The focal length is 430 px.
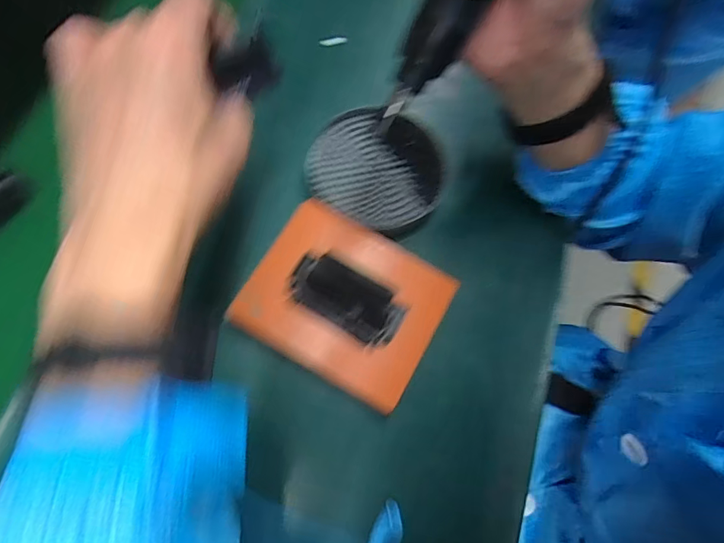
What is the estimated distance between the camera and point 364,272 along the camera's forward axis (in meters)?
0.330

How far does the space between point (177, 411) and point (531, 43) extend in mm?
251

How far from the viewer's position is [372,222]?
13.94 inches

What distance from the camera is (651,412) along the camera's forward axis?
0.969ft

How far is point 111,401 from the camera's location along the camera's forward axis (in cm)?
13.6

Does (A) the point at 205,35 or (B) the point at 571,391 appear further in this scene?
(B) the point at 571,391

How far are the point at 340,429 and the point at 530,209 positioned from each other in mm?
249

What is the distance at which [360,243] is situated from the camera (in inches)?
13.28

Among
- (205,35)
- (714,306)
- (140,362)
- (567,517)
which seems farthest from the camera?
(567,517)

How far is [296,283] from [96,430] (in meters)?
0.199

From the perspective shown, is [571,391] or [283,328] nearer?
[283,328]

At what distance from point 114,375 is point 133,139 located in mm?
95

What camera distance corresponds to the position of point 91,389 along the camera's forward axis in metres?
0.136

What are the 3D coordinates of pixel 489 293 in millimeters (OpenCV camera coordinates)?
(99, 18, 345)

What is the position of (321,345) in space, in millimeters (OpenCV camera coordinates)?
(-30, 54, 311)

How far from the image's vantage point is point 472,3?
21.5cm

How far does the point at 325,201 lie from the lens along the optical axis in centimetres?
35.0

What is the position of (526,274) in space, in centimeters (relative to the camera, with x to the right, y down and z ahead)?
(13.3, 0.2, 36.1)

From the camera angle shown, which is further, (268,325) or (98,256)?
(268,325)

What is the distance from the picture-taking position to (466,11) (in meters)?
0.219

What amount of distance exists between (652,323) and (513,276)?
0.117m

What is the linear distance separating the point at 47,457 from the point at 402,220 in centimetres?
28.3

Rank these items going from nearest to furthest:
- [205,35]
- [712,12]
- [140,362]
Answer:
[140,362]
[205,35]
[712,12]
